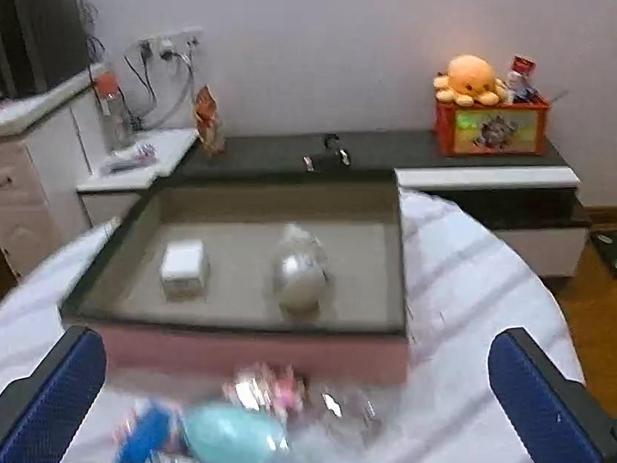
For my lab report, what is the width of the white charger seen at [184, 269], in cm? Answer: It's about 4.8 cm across.
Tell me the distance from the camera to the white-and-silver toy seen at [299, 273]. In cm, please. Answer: It's about 36.7 cm away.
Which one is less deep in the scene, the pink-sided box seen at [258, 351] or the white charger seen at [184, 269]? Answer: Closer: the pink-sided box
